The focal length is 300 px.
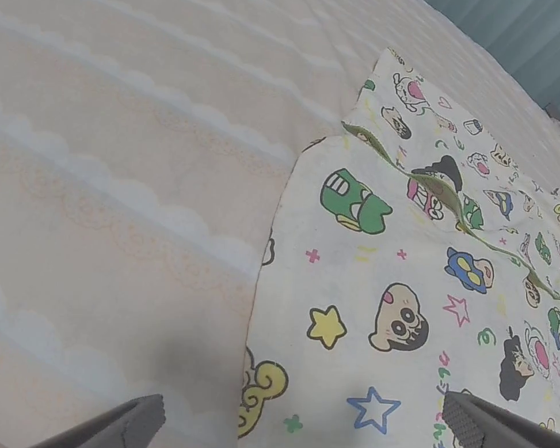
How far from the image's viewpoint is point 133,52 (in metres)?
0.199

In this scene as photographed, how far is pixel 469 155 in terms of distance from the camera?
0.323 m

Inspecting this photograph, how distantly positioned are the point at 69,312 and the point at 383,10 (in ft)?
2.375

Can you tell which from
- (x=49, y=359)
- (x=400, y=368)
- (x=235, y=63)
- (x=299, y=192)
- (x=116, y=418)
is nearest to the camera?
(x=116, y=418)

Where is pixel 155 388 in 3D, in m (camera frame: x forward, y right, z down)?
(0.106, -0.052, 0.065)

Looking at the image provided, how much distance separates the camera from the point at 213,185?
0.165 m

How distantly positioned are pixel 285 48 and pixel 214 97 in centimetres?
12.2

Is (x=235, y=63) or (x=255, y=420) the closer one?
(x=255, y=420)

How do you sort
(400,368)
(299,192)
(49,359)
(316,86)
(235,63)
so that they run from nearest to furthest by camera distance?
(49,359)
(400,368)
(299,192)
(235,63)
(316,86)

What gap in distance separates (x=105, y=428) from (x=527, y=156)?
0.729 m

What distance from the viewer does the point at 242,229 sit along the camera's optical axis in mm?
158

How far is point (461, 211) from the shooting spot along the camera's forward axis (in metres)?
0.232

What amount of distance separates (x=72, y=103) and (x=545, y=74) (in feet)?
6.476

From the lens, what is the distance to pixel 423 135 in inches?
11.24

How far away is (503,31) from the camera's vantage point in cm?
109.8

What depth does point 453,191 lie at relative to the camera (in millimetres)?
232

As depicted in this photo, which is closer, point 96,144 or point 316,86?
point 96,144

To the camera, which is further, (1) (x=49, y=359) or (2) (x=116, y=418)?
(1) (x=49, y=359)

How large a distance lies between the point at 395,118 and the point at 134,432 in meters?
0.307

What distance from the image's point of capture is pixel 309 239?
0.165 metres

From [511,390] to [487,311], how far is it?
0.219 feet

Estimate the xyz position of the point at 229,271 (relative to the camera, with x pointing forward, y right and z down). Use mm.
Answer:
(143, -25, 23)

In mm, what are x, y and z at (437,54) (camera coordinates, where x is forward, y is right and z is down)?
(531, 318, -359)
